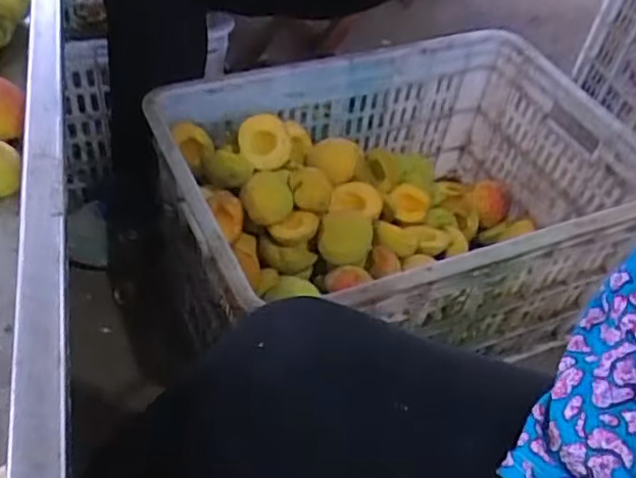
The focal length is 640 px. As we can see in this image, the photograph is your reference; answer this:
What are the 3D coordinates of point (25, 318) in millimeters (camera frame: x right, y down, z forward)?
(-141, 38, 302)

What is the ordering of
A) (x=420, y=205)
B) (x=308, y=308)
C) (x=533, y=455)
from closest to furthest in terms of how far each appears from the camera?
(x=533, y=455) < (x=308, y=308) < (x=420, y=205)

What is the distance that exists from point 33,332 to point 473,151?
0.919 meters

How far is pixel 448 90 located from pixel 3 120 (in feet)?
2.408

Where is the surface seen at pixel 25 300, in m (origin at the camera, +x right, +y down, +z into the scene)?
(-0.144, 0.030, 0.309)

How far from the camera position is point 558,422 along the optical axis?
1.135 ft

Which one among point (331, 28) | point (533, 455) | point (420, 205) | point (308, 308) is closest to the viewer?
point (533, 455)

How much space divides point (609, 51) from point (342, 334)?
1.264 meters

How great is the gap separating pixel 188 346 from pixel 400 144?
1.566ft

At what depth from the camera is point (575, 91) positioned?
88.0 centimetres

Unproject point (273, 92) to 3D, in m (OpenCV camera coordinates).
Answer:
(-0.059, -0.189, 0.840)

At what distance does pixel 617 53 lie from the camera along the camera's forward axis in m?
1.368

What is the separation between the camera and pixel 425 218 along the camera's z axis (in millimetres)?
951

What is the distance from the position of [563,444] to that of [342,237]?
472mm

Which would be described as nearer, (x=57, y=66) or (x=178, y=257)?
(x=57, y=66)

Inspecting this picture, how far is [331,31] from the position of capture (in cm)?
120.0

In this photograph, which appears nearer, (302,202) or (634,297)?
(634,297)

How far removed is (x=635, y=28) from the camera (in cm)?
129.5

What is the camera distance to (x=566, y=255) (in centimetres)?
74.1

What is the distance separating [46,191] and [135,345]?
46.6cm

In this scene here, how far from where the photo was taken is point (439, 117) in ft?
3.458

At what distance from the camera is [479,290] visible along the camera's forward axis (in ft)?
2.297

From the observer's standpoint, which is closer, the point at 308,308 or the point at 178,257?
the point at 308,308
